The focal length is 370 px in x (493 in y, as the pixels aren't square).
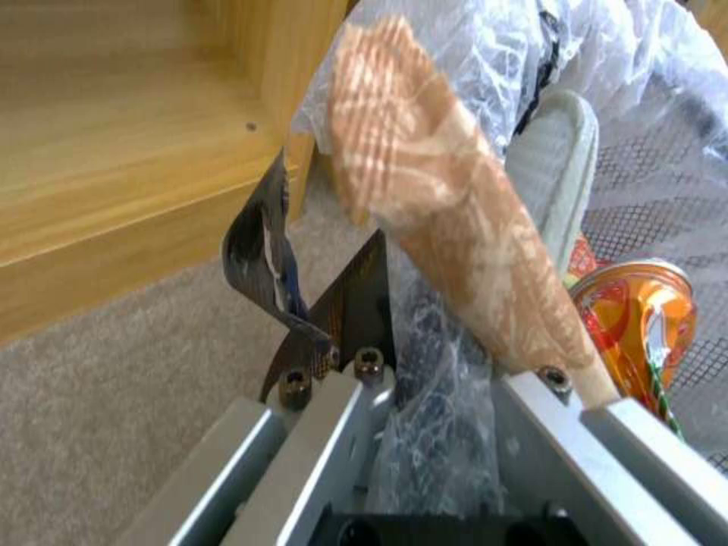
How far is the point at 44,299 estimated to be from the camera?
0.359 meters

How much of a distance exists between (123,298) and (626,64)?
0.480 metres

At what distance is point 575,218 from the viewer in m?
0.127

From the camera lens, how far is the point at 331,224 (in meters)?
0.634

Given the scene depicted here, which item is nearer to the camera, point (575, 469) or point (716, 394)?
point (575, 469)

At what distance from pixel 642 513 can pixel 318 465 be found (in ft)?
0.188

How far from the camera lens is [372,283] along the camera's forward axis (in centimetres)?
12.8

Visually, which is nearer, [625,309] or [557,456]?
[557,456]

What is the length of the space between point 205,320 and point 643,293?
0.426 m

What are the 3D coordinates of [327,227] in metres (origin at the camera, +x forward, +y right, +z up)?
(0.630, -0.058, 0.061)

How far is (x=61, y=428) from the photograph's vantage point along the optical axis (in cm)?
35.1

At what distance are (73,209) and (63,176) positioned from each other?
1.40 inches

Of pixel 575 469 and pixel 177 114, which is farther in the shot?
pixel 177 114

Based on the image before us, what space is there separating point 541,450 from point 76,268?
16.82 inches

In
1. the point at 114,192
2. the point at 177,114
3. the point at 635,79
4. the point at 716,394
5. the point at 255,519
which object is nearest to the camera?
the point at 255,519

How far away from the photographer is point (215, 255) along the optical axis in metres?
0.486

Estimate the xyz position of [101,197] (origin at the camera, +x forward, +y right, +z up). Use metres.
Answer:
(0.372, -0.264, 0.060)

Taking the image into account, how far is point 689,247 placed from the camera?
18.6 centimetres

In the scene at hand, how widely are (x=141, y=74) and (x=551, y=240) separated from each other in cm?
52.6

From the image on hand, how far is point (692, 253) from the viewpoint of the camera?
186 millimetres

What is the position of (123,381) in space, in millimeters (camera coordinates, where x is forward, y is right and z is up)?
(387, -252, -84)

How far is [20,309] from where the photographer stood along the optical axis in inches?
13.79

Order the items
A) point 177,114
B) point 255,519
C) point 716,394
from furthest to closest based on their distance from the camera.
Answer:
point 177,114, point 716,394, point 255,519
